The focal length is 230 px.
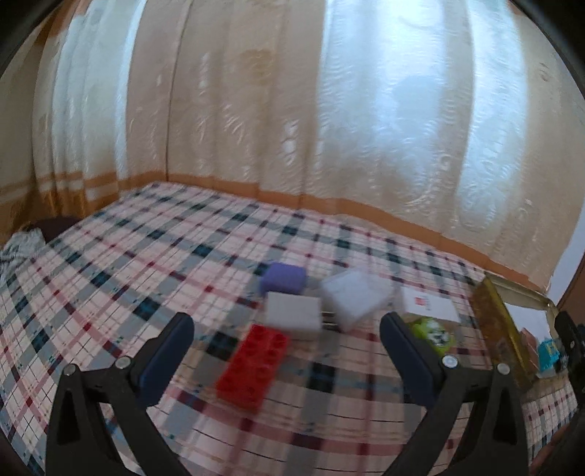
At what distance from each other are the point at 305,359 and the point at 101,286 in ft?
0.734

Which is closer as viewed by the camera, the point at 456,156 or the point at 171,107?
the point at 456,156

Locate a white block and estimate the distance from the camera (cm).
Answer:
[292,311], 18.0 cm

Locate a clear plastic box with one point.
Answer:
(355,296)

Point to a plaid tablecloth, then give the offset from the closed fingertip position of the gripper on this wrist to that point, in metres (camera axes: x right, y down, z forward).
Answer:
(146,256), offset (-0.171, -0.027, 0.106)

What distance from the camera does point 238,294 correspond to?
0.217m

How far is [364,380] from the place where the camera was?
153mm

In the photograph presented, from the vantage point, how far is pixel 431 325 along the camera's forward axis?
17.0 centimetres

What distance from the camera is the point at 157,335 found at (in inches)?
6.20

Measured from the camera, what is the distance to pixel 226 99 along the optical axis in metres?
0.326

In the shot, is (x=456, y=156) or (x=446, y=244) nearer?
(x=456, y=156)

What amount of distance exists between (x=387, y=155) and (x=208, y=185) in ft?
1.162

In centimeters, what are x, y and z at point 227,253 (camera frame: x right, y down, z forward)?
(-7.2, 0.4, 27.0)

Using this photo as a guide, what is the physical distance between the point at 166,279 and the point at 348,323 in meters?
0.189

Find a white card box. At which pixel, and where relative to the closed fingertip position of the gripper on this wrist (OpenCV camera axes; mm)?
(428,305), offset (154, 24, 70)

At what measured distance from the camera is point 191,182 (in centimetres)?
43.9

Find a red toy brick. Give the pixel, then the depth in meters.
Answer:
[254, 368], 0.134 meters

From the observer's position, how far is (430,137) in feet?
0.898

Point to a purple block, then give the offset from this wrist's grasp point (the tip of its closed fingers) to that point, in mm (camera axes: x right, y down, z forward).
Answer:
(283, 277), offset (-2, -9, 85)

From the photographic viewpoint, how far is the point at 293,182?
1.260 feet

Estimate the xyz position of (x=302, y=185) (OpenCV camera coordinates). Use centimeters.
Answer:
(2.9, -11.5, 38.2)

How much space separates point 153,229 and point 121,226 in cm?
6.2

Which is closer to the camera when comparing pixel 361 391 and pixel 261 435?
pixel 261 435
